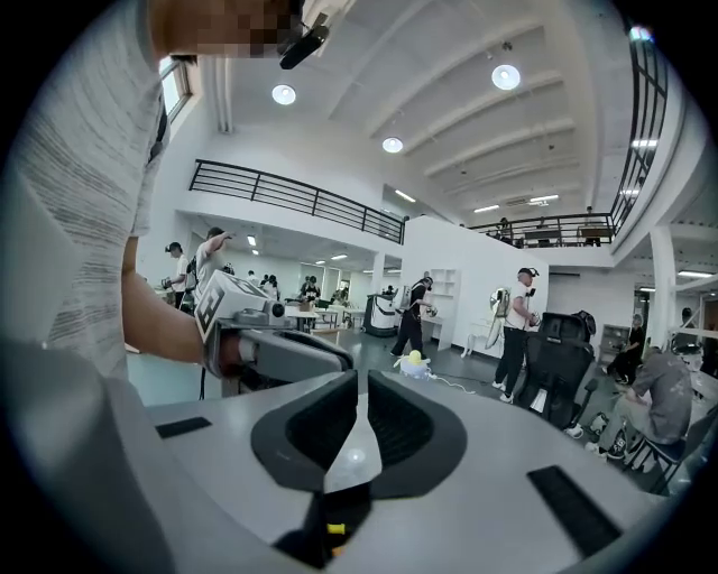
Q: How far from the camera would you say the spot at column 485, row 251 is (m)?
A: 3.29
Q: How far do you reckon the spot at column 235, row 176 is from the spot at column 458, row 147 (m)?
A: 6.45
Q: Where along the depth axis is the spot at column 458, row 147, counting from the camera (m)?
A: 4.10
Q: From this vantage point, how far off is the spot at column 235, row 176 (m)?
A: 2.93
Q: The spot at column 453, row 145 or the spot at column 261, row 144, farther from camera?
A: spot at column 453, row 145
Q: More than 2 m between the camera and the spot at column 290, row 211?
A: Yes.
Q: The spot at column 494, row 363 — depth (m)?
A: 2.75
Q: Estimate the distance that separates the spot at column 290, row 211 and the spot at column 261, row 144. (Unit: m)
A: 2.07
